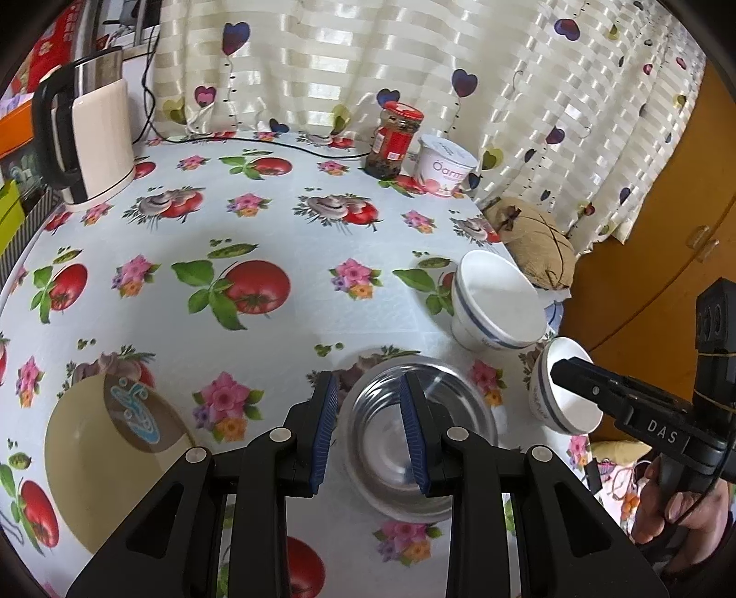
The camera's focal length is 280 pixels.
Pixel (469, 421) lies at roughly twenty-one centimetres from the camera.
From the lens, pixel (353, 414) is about nineteen centimetres away.
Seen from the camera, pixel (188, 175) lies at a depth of thirty-four centimetres.
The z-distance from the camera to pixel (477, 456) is seven centimetres.
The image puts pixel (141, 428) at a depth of fourteen centimetres.
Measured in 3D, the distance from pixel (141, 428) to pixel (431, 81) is sixty-seven centimetres.
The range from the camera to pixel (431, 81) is forty-two centimetres.
